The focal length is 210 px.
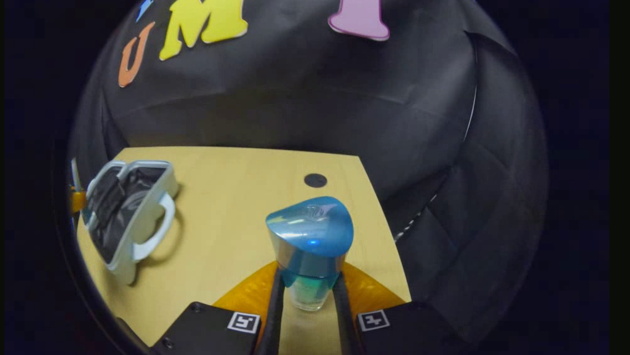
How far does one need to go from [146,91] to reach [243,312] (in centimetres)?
81.9

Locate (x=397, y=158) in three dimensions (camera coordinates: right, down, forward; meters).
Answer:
(0.297, -0.082, 0.706)

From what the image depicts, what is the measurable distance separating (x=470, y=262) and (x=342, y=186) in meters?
0.588

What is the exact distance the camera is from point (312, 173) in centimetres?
54.6

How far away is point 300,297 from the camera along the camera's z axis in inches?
4.79

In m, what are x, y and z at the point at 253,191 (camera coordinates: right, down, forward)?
(-0.139, 0.034, 0.456)

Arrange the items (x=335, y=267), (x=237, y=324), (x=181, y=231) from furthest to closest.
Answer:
(x=181, y=231) → (x=335, y=267) → (x=237, y=324)

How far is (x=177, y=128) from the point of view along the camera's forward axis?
23.55 inches

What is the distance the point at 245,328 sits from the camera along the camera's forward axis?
0.054m

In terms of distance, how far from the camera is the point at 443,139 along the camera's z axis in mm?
653

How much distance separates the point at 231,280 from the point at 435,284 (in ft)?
2.756

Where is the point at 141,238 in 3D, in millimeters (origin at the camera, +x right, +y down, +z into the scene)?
(-321, 119, 266)

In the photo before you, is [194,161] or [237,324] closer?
[237,324]

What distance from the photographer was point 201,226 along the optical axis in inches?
13.70

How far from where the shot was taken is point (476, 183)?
0.572 m

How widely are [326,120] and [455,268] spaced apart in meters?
0.778

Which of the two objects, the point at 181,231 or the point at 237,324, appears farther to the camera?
the point at 181,231

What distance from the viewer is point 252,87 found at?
543 millimetres

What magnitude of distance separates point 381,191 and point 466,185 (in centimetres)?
35.2

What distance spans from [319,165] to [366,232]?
0.882ft

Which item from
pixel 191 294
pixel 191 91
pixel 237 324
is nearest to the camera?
pixel 237 324

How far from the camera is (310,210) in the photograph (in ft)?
0.316

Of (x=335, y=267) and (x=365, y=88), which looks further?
(x=365, y=88)
